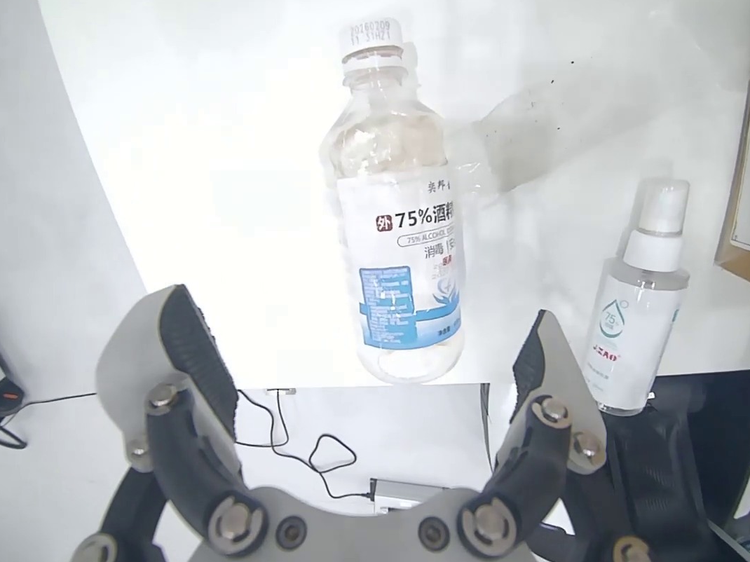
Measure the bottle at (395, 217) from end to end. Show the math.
Actual span ~ 17.7 cm
Edges: (360, 22), (425, 380)
Apparent span = sqrt((425 - 360)**2 + (380 - 22)**2) = 364 px
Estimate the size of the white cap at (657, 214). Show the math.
Actual span ~ 4.9 cm
Edges: (650, 269), (663, 178)
Apparent span = sqrt((663 - 650)**2 + (269 - 178)**2) = 92 px
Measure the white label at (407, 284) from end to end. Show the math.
Actual span ~ 8.8 cm
Edges: (392, 173), (416, 347)
Apparent span = sqrt((416 - 392)**2 + (347 - 173)**2) = 176 px
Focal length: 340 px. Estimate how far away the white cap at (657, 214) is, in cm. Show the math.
Distance from the camera = focal length * actual span / apparent span = 340 * 4.9 / 92 = 18.1 cm
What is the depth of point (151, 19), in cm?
18.4
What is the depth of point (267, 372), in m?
0.285
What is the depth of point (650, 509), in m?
0.606
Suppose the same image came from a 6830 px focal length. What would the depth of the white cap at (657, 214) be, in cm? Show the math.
Distance from the camera = focal length * actual span / apparent span = 6830 * 4.9 / 92 = 363.8 cm
